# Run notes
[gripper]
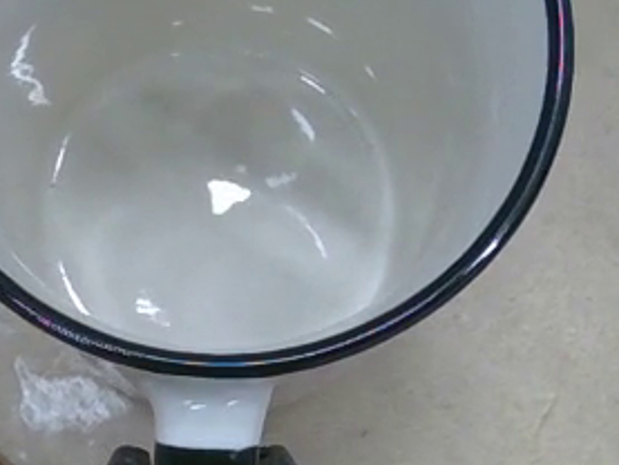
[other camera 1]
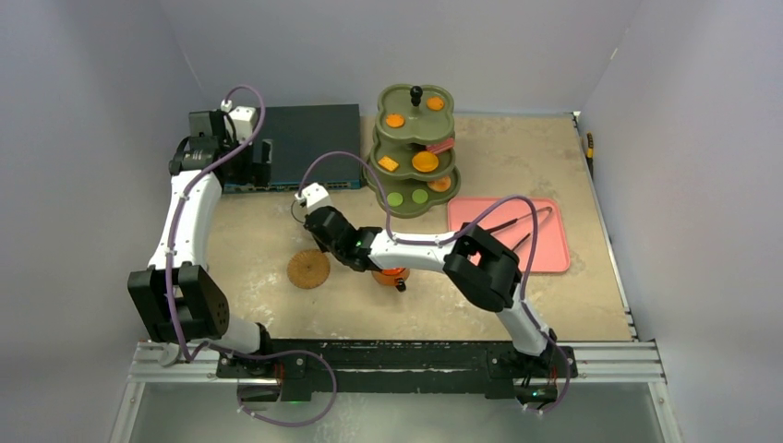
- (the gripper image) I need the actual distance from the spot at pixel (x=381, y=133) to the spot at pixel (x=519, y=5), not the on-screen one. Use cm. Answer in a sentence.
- A straight line from the spot at pixel (x=381, y=133) to the spot at pixel (x=519, y=5) would be 3.6 cm long.
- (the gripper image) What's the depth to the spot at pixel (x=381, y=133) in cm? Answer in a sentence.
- The camera is separated from the spot at pixel (x=381, y=133) by 17.2 cm.
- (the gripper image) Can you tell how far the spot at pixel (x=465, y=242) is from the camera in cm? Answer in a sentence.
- Relative to the camera, the spot at pixel (x=465, y=242) sits at a depth of 13.8 cm.
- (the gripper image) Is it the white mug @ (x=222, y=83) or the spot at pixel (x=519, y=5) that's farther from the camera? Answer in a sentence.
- From the camera's viewpoint, the farther of the white mug @ (x=222, y=83) and the spot at pixel (x=519, y=5) is the white mug @ (x=222, y=83).
